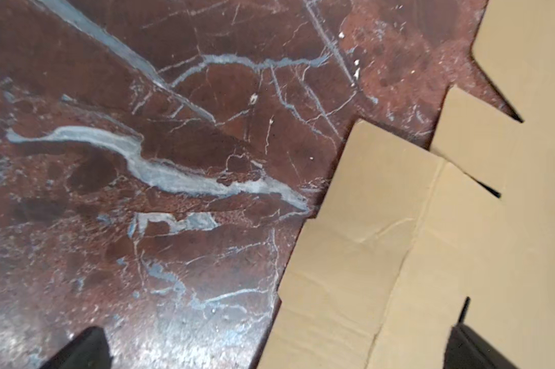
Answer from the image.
the cardboard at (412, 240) along-axis offset from fingertips ... 80 millimeters.
sideways move to the cardboard ... Right 72 millimeters.
